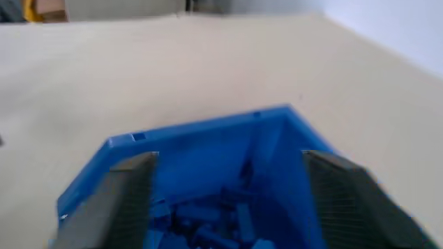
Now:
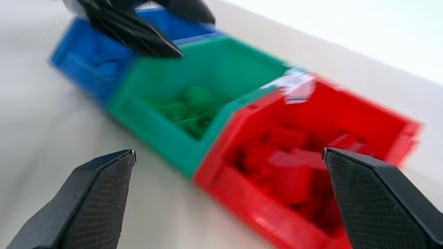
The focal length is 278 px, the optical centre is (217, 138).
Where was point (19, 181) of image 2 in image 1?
out of view
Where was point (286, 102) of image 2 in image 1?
out of view
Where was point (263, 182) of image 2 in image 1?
out of view
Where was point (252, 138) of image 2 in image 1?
out of view
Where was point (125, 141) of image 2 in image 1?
out of view
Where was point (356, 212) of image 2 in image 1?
on the gripper
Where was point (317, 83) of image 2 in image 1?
out of view
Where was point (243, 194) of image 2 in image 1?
out of view
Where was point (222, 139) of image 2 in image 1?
out of view
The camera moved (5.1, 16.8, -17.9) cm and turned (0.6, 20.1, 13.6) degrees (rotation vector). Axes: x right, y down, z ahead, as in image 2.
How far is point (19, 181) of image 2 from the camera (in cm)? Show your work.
In image 1: out of view, so can't triangulate
Estimated depth ~ 22.5 cm
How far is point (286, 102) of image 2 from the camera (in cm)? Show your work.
In image 1: out of view, so can't triangulate
Estimated depth ~ 26.8 cm
